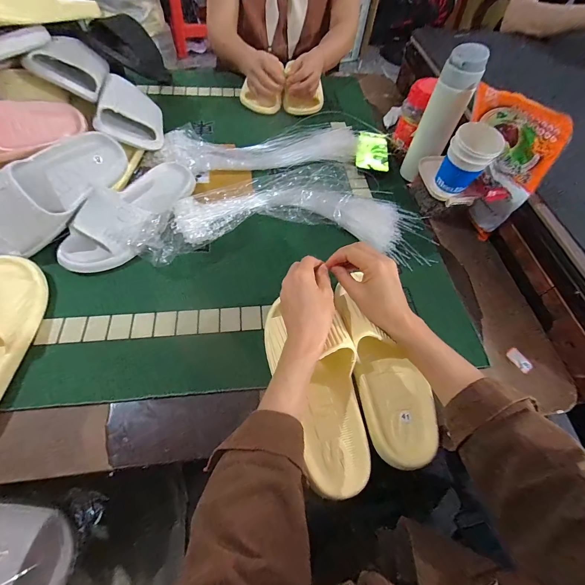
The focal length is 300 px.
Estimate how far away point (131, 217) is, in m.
0.465
